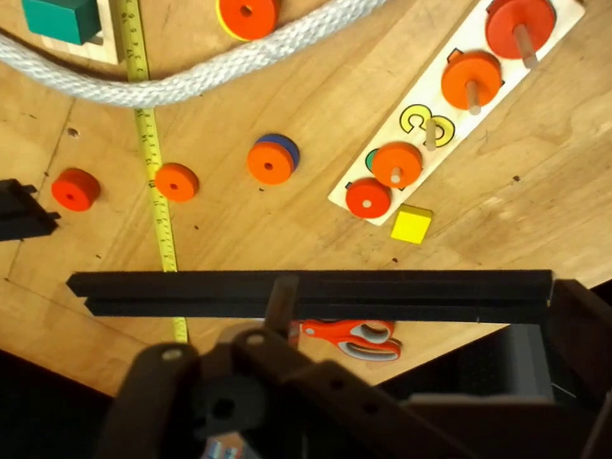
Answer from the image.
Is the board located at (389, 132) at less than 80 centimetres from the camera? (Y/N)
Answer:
Y
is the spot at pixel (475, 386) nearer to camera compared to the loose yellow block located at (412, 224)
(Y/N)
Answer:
N
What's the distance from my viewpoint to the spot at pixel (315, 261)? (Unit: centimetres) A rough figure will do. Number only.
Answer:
47
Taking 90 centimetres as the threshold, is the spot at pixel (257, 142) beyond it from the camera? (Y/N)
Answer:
N
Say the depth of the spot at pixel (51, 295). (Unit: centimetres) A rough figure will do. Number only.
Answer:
63
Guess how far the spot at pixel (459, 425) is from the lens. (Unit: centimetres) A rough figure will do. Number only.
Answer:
9
